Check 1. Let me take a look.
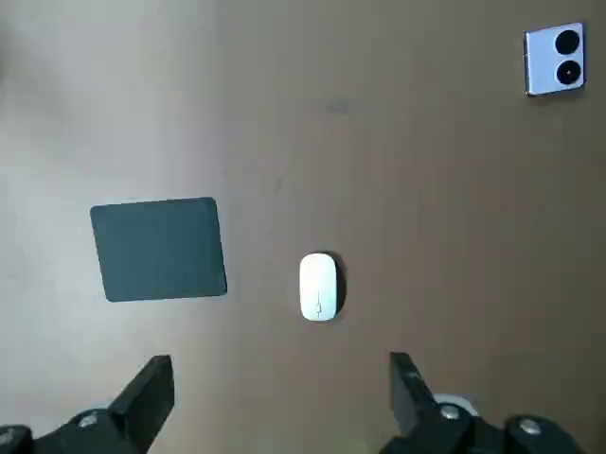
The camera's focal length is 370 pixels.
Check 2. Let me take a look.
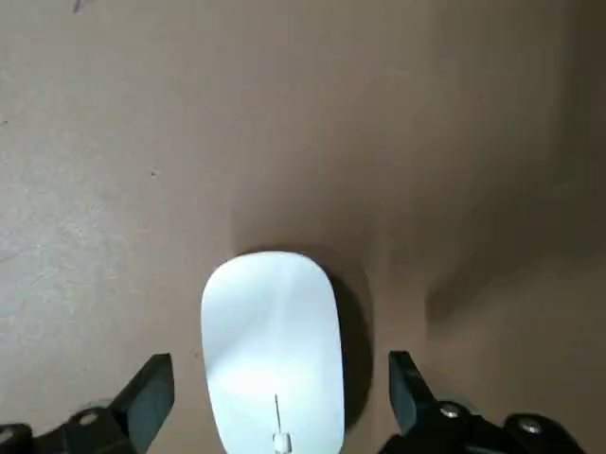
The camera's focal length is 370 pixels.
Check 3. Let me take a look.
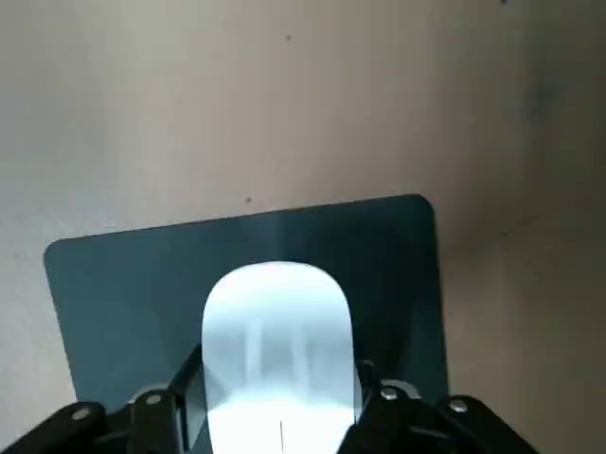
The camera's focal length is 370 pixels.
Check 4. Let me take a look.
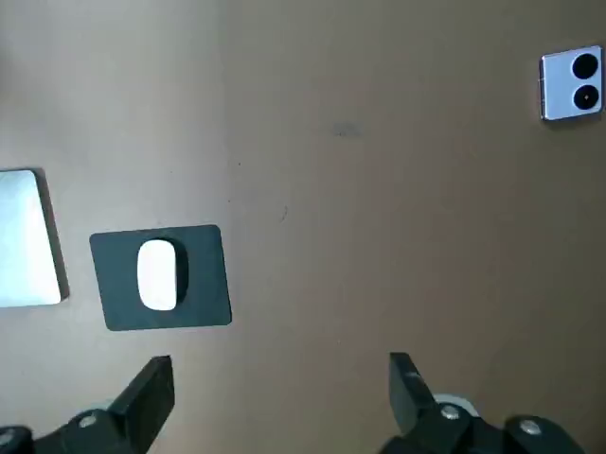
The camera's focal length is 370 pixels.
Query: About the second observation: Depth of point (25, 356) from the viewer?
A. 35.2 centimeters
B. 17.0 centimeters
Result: B
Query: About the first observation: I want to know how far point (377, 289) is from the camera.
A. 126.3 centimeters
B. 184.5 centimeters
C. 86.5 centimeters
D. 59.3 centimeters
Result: D
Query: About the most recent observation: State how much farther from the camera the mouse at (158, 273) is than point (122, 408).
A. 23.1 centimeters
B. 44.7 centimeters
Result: B
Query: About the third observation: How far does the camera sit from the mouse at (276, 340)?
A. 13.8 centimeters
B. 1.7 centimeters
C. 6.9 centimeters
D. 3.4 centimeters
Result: A
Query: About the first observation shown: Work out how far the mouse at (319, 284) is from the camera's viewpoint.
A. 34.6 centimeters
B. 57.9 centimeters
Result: B
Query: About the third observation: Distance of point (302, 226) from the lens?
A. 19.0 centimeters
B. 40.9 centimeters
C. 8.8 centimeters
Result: A
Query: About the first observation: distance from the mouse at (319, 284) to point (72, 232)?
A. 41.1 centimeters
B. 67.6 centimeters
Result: A
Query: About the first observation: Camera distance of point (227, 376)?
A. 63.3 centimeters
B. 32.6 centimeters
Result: A
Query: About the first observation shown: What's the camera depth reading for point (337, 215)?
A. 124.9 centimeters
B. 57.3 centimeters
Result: B
